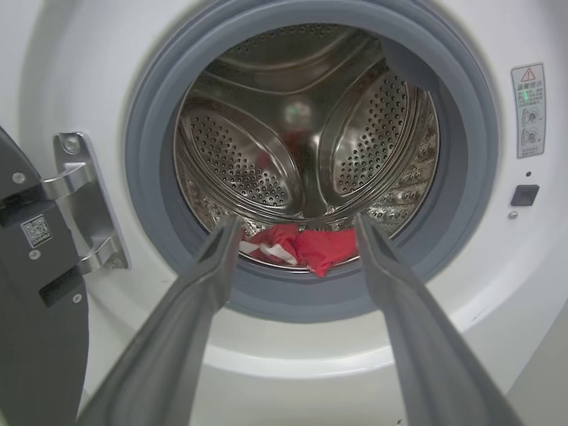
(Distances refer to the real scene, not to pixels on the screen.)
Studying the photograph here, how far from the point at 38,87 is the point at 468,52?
332mm

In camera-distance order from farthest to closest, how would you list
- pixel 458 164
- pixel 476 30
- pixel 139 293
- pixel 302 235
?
pixel 302 235
pixel 139 293
pixel 458 164
pixel 476 30

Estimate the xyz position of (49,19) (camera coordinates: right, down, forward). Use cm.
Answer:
(-16.2, -13.4, 19.9)

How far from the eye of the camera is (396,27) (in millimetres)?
202

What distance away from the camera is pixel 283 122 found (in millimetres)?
618

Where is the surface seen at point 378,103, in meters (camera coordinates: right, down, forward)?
(0.204, -0.237, 0.611)

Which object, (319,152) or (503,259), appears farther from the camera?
(319,152)

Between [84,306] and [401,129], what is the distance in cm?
64.0

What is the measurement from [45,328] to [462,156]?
389 millimetres

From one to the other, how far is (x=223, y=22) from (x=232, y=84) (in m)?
0.39

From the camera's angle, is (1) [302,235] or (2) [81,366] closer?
(2) [81,366]

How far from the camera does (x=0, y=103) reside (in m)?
0.22

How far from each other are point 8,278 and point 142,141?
137 mm

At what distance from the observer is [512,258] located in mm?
305

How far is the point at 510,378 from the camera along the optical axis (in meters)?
0.40

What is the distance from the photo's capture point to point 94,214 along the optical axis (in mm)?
284

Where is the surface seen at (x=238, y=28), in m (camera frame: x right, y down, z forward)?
(-0.033, -0.133, 0.206)

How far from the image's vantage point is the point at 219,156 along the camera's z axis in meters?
0.67

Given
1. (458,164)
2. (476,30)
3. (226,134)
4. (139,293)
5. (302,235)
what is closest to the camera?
(476,30)

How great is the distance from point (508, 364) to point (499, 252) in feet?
0.65

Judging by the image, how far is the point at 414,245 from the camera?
339mm

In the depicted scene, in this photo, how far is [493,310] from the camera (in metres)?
0.32

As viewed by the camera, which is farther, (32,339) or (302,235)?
(302,235)
